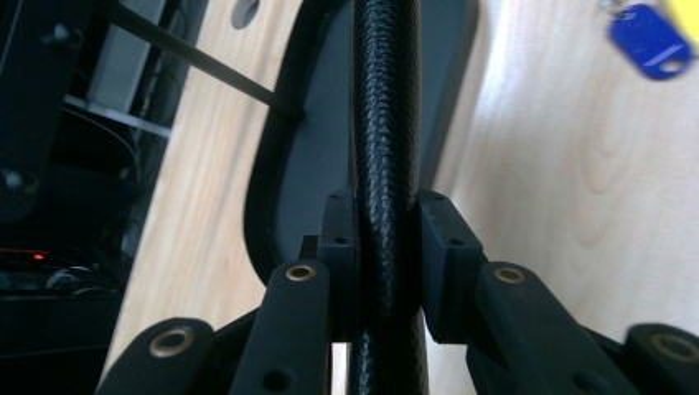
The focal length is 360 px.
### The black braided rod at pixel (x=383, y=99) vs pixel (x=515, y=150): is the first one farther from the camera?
No.

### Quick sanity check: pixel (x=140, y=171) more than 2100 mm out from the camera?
No.

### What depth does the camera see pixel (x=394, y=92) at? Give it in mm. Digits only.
98

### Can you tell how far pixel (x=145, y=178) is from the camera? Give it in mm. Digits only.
1469

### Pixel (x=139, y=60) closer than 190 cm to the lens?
Yes.

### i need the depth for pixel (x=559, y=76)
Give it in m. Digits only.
0.216

